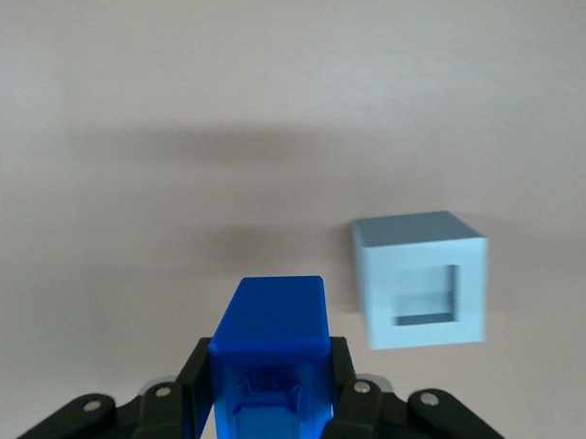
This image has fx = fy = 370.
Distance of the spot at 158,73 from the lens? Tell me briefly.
Depth: 12.8 inches.
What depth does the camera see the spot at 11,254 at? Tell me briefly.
About 14.9 inches from the camera.
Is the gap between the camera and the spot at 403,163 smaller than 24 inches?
yep
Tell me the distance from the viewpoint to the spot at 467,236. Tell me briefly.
11.0 inches, roughly.
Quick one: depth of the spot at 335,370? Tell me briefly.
Somewhere near 4.9 inches.
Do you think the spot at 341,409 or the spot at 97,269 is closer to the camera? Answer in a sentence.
The spot at 341,409 is the nearer one.
